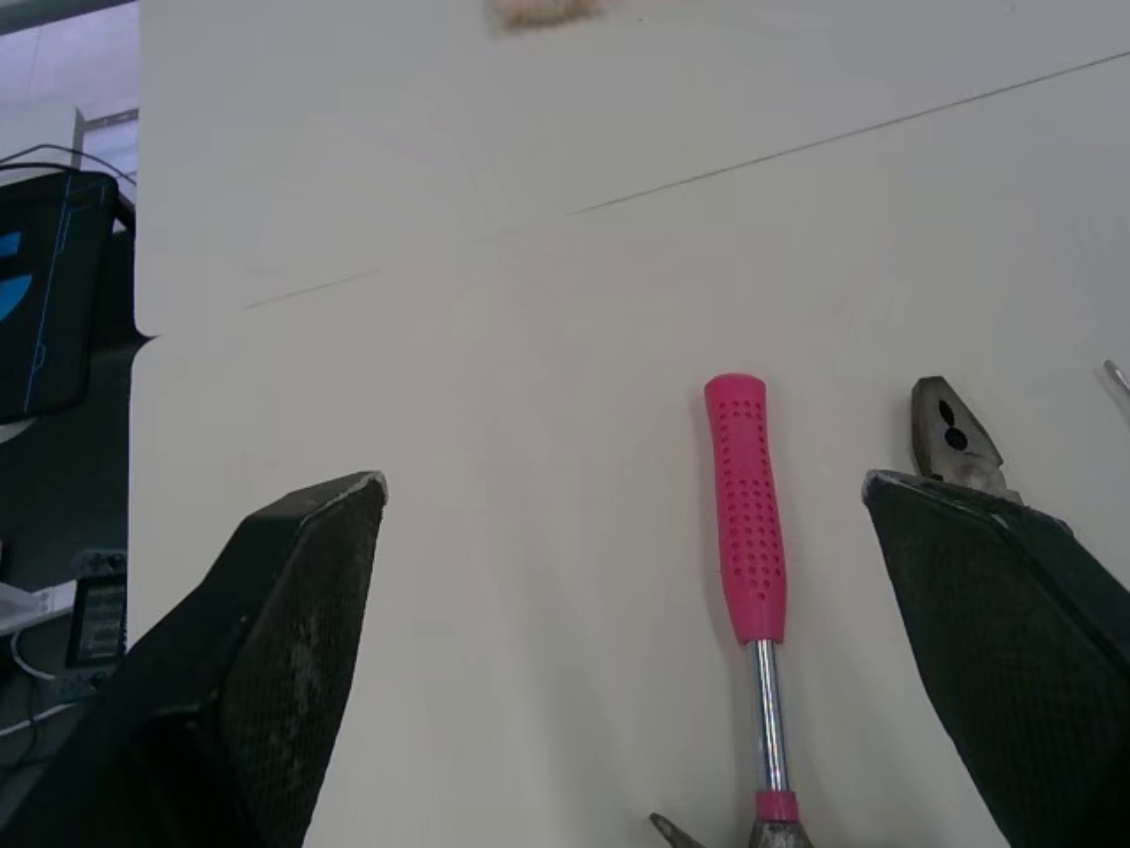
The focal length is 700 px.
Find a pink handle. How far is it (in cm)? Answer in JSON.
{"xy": [751, 552], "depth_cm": 23.8}
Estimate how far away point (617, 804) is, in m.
0.212
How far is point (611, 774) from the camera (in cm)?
21.6
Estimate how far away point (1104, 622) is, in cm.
6.1
